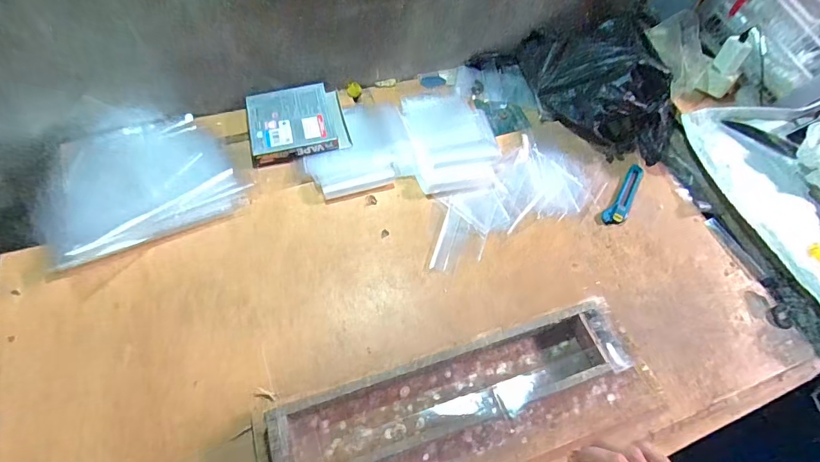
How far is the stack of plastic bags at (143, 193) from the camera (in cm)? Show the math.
Edge pixels: (36, 219), (228, 155)
True span ≈ 30.7 cm
Apparent span = √((228 - 36)² + (219 - 155)²) = 202 px
Focal length ≈ 420 px
Depth = focal length × true span / apparent span = 420 × 30.7 / 202 = 63.8 cm
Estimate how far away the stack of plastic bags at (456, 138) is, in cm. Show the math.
Edge pixels: (451, 94), (451, 192)
True span ≈ 17.0 cm
Apparent span = 192 - 94 = 98 px
Depth = focal length × true span / apparent span = 420 × 17.0 / 98 = 72.9 cm
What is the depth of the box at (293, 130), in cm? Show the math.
Edge pixels: (247, 131), (341, 114)
True span ≈ 16.3 cm
Apparent span = √((341 - 247)² + (131 - 114)²) = 96 px
Depth = focal length × true span / apparent span = 420 × 16.3 / 96 = 71.3 cm
